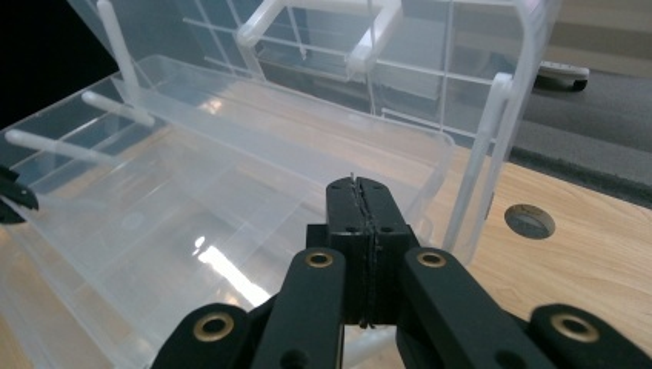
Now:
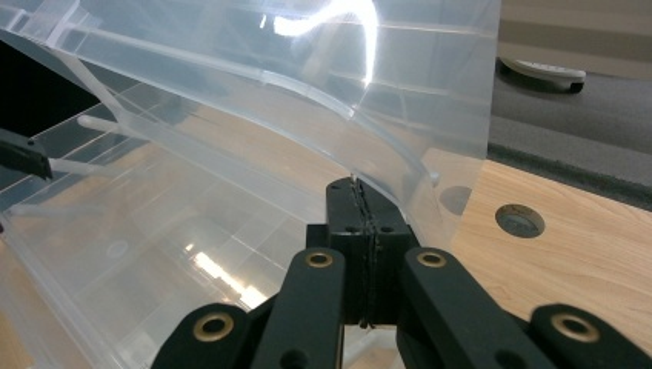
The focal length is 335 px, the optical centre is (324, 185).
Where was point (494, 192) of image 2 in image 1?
[503, 192]
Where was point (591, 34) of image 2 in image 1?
[597, 31]
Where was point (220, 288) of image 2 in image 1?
[226, 284]
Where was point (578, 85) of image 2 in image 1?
[582, 83]
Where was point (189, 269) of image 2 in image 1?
[193, 265]
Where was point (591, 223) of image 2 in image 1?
[602, 225]
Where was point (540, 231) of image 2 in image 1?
[550, 232]
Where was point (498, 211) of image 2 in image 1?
[508, 211]
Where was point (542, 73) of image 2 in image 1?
[545, 70]
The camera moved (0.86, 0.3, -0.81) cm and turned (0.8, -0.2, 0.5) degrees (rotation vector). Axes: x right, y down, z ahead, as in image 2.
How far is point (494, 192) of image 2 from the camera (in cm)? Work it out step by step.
Match in image 1: (503, 192)
Lens distortion: small
Without the rotation = (503, 192) rotated by (-0.8, 0.2, -0.5) degrees = (505, 195)
Parallax in x = 505 − 494 = 11 px
Pixels from centre = 505 − 324 = 181 px
Depth = (focal length × move right − pixels from centre × move ahead) ÷ parallax = (335 × 0.86 − 181 × (-0.81)) ÷ 11 = (288.1 − (-146.61)) ÷ 11 = 434.71 ÷ 11 = 39.5 cm
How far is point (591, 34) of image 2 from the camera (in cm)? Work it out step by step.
Match in image 1: (597, 31)
Lens distortion: small
Without the rotation = (597, 31) rotated by (-0.8, 0.2, -0.5) degrees = (596, 34)
Parallax in x = 596 − 591 = 5 px, too small to triangulate
Depth by eye ≈ 104.2 cm
